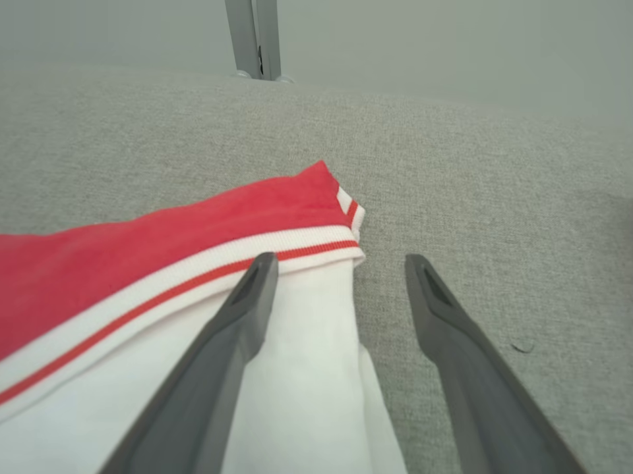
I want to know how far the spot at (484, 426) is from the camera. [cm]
5.9 cm
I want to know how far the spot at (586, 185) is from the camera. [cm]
18.7 cm
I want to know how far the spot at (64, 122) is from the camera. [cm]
20.9 cm
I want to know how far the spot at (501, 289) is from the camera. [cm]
13.7 cm
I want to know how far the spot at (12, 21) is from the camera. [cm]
54.2 cm
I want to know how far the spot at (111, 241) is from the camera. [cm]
13.4 cm
